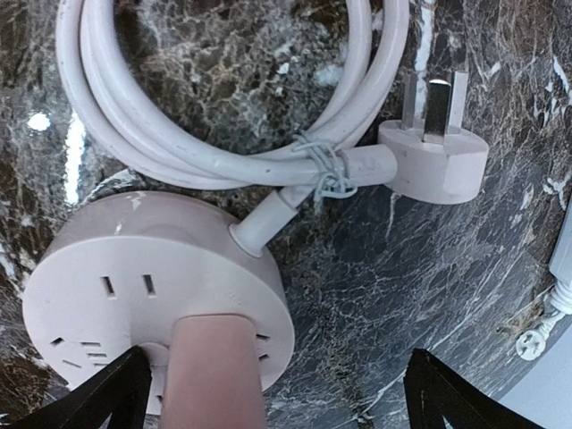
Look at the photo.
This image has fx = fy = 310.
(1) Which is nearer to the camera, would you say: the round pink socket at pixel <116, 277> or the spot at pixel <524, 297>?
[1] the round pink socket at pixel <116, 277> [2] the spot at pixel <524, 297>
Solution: [1] the round pink socket at pixel <116, 277>
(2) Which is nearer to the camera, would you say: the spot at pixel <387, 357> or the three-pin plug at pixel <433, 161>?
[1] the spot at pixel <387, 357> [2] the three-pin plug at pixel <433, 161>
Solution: [2] the three-pin plug at pixel <433, 161>
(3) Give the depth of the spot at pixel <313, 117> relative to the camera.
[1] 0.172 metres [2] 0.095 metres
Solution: [2] 0.095 metres
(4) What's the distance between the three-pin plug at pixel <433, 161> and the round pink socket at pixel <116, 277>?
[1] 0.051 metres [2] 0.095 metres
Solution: [2] 0.095 metres
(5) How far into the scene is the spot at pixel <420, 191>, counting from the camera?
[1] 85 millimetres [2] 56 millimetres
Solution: [1] 85 millimetres
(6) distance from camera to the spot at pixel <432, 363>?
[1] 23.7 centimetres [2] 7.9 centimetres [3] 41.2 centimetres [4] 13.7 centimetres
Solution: [2] 7.9 centimetres
